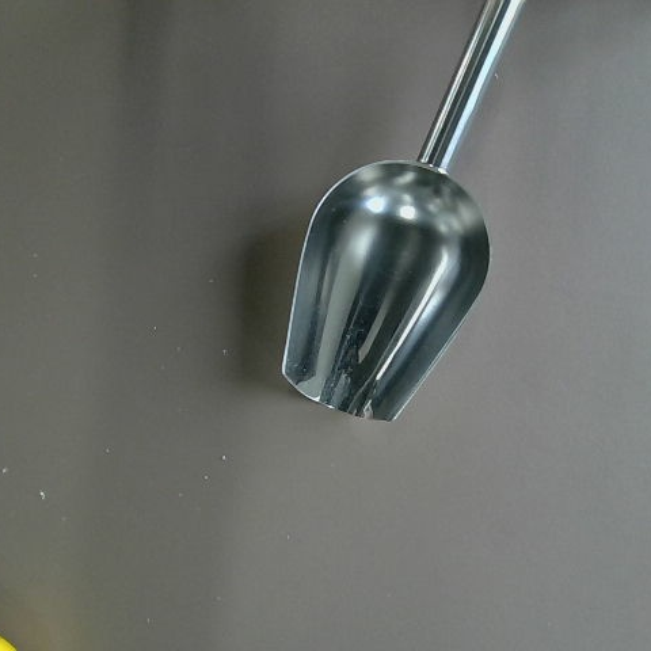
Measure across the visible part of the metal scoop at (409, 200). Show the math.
Actual size ≈ 7.7 cm
Opposite edges: (338, 182), (481, 218)
Apparent size = √((481 − 338)² + (218 − 182)²) = 147 px
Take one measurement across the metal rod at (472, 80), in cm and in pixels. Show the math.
Actual size ≈ 1.7 cm
Opposite edges: (455, 73), (486, 87)
Apparent size = √((486 − 455)² + (87 − 73)²) = 34 px
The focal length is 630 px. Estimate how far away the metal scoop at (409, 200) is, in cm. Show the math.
Distance = focal length × actual size / apparent size = 630 × 7.7 / 147 = 33.0 cm
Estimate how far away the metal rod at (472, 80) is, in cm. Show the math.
Distance = focal length × actual size / apparent size = 630 × 1.7 / 34 = 31.5 cm
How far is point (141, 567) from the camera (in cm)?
38.1
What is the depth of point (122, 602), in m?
0.382
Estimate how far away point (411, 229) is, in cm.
34.5
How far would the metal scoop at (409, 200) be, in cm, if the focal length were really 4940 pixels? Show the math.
Distance = focal length × actual size / apparent size = 4940 × 7.7 / 147 = 258.8 cm
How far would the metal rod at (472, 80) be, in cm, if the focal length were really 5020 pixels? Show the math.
Distance = focal length × actual size / apparent size = 5020 × 1.7 / 34 = 251.0 cm
